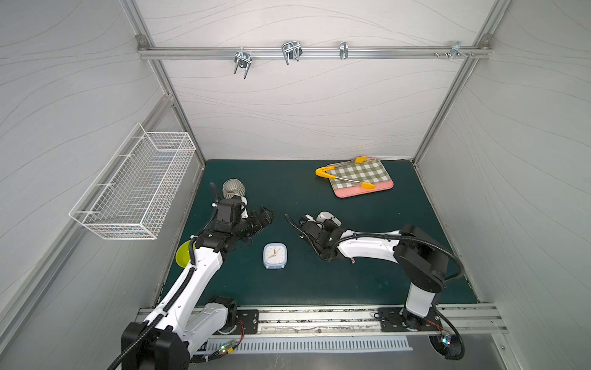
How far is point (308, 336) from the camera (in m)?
0.730
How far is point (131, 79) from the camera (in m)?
0.761
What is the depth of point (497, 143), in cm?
77.2
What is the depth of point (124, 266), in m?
0.707
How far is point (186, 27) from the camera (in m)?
0.782
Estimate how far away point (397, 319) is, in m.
0.753
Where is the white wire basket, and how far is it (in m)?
(133, 194), 0.696 m
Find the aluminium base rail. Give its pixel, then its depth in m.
(464, 319), 0.772 m
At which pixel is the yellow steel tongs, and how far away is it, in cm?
(320, 171), 115.6 cm
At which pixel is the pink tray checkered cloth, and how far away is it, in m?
(351, 178), 1.154 m
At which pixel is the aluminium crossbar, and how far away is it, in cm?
(296, 51), 75.8 cm
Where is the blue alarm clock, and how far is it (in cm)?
(275, 254), 86.6 cm
